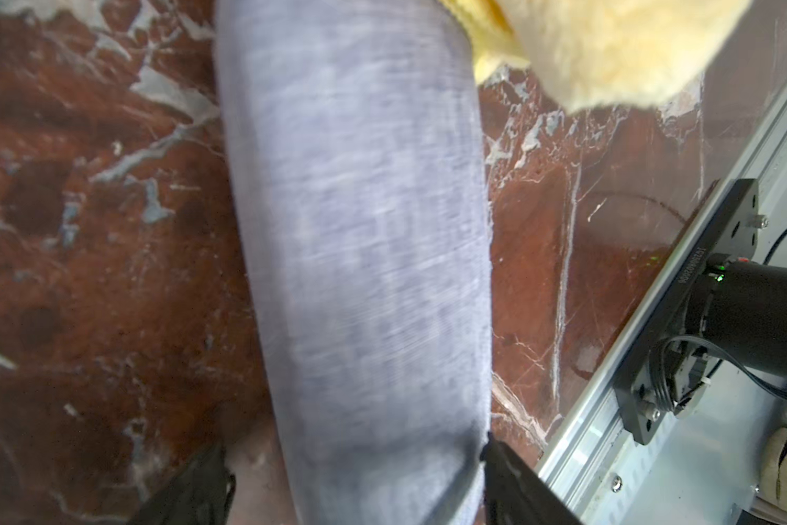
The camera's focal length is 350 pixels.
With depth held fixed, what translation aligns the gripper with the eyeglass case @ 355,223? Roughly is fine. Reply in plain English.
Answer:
Aiming the tool tip at the eyeglass case @ 355,223 without moving forward requires 1 millimeter right and 64 millimeters up.
